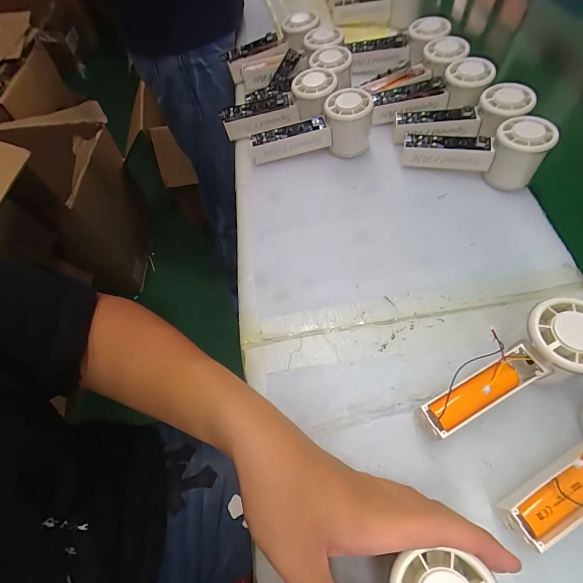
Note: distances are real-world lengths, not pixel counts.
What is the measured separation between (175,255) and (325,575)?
1.199m

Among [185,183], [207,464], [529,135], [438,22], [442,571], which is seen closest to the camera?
[442,571]

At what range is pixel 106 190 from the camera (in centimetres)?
106.2

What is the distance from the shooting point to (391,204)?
0.392 meters

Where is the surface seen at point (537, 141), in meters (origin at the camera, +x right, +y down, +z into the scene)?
(0.256, -0.156, 0.348)

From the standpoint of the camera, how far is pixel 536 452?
25.7 centimetres

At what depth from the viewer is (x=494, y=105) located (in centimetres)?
39.4

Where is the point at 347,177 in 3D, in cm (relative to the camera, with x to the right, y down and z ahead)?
(6.9, -14.0, 41.1)

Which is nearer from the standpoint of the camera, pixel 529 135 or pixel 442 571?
pixel 442 571

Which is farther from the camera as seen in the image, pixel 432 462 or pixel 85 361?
pixel 85 361

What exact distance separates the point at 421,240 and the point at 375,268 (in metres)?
0.065

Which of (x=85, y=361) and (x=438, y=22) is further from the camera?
(x=438, y=22)

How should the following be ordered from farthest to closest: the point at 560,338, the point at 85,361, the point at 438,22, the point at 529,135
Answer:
the point at 438,22
the point at 529,135
the point at 85,361
the point at 560,338

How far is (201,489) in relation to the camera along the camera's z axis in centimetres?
40.0

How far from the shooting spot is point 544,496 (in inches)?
8.71

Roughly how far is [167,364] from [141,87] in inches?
36.54

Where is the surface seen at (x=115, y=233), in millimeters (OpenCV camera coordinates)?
(-592, -195, 1127)

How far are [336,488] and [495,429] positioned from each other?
15.6 cm

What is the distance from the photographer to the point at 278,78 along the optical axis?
49.1cm

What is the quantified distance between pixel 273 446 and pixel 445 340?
189 millimetres

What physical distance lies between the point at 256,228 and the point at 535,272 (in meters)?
0.293

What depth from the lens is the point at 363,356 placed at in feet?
0.989

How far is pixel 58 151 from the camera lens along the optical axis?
1.095m
